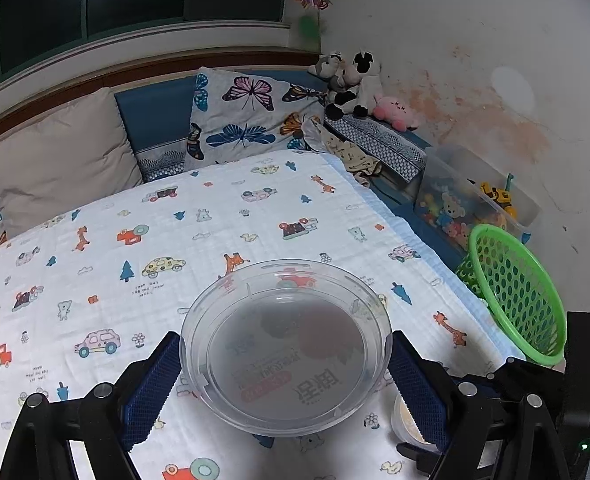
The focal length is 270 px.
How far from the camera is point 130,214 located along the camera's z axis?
1.097 ft

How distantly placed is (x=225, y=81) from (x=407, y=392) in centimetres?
112.3

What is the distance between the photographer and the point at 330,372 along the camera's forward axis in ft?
0.348

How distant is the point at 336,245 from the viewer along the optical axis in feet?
1.095

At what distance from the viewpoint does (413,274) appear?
31.2 cm

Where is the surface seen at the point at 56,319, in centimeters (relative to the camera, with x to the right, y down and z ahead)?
(-26.1, 8.2, 20.2)

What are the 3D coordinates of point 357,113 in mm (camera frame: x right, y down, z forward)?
(287, -581, 1128)

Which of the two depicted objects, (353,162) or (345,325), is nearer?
(345,325)

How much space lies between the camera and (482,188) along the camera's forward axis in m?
0.693

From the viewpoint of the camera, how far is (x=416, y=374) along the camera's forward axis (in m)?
0.079

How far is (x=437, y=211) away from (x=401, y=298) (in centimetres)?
69.5

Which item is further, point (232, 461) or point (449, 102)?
point (449, 102)

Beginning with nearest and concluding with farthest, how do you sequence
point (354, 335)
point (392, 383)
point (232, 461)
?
point (354, 335), point (232, 461), point (392, 383)

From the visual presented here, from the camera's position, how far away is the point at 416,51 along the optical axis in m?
0.914

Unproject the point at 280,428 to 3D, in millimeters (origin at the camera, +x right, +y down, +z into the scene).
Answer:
(-5, 73, 88)

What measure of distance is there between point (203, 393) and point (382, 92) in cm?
135.2

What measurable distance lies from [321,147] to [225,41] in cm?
115.1

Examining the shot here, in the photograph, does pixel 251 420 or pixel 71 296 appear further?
pixel 71 296

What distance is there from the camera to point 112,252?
0.923ft

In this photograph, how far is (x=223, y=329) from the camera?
4.66 inches

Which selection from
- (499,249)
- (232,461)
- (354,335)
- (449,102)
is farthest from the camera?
(449,102)

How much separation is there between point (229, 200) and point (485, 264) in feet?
1.611

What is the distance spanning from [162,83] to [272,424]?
119.2 centimetres
